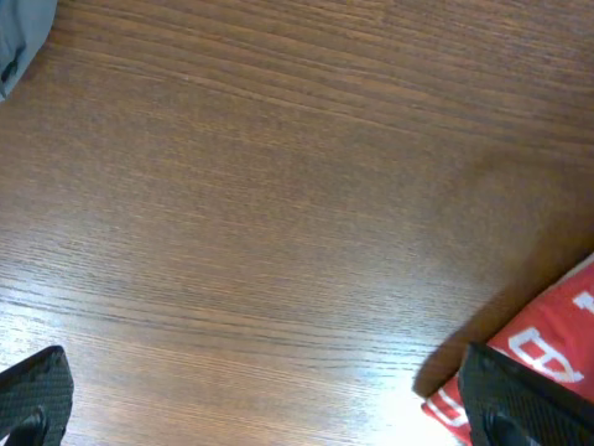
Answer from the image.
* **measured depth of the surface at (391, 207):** 0.249 m
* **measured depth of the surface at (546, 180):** 0.247 m
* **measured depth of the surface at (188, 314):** 0.268 m
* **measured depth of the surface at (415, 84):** 0.227 m
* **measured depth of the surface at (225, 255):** 0.255 m
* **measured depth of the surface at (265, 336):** 0.276 m
